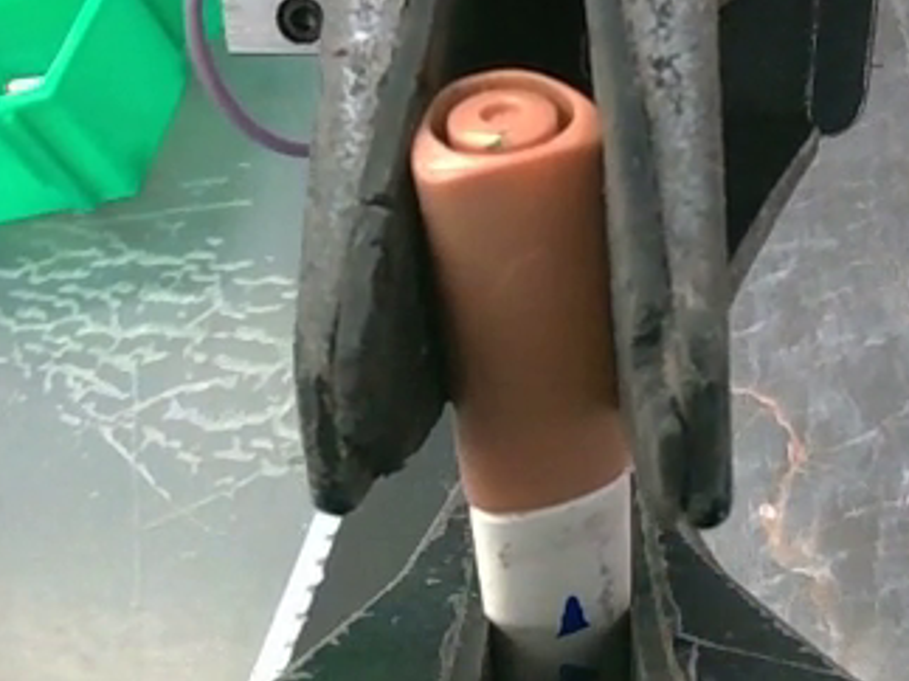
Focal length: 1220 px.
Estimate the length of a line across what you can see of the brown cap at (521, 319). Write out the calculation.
Physical size ≈ 3.2 cm
Endpoints: (499, 71), (538, 508)
Size in pixels = sqrt((538 - 499)^2 + (508 - 71)^2) = 439 px
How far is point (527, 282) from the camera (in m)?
0.080
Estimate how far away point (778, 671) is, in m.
0.087
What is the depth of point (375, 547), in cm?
44.9
